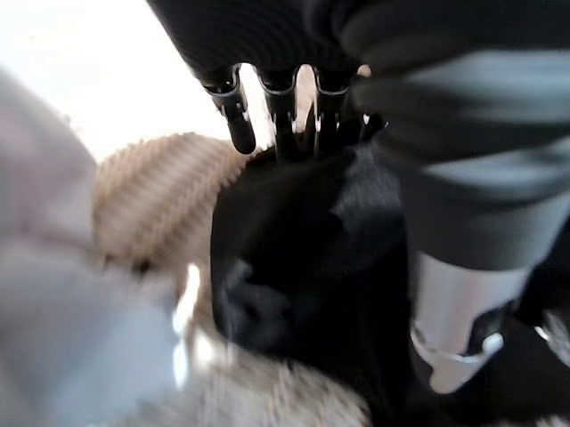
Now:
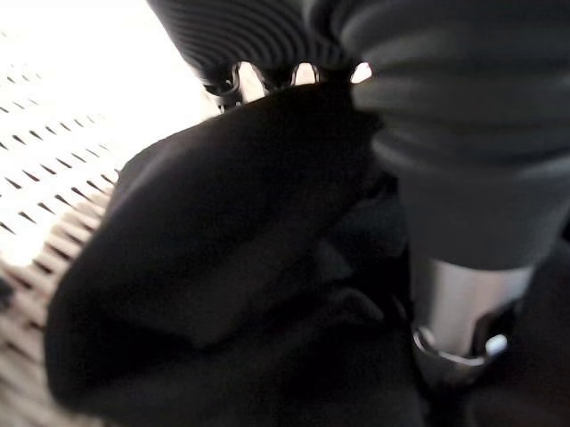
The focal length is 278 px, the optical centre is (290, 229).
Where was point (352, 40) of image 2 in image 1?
on the gripper
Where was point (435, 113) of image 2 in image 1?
on the gripper
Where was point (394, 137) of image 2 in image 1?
on the gripper
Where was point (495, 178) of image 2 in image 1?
on the gripper
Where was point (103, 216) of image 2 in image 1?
[208, 254]
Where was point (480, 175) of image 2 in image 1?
on the gripper
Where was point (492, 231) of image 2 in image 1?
on the gripper
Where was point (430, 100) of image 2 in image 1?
on the gripper
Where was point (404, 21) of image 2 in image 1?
on the gripper
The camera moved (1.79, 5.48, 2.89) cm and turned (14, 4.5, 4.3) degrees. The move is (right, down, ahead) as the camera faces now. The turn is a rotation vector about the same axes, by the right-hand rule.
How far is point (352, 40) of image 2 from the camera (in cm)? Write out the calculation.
Same point in image 1: it moves with the camera, so can't triangulate
Depth by eye ≈ 7.2 cm
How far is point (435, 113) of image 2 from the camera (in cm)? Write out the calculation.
Same point in image 1: it moves with the camera, so can't triangulate
Depth by eye ≈ 6.5 cm
